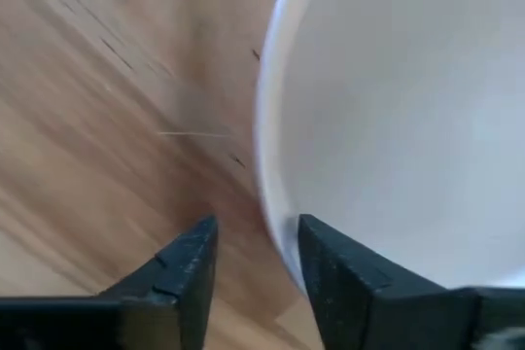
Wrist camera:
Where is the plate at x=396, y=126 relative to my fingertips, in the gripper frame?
It's 0.046 m right, 0.034 m up and 0.008 m forward in the gripper's frame.
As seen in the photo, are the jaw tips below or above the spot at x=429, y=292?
The jaw tips appear above the spot at x=429, y=292 in the photo.
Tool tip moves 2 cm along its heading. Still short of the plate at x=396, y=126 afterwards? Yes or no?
No
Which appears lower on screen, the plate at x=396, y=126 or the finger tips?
In the image, the finger tips appear lower than the plate at x=396, y=126.
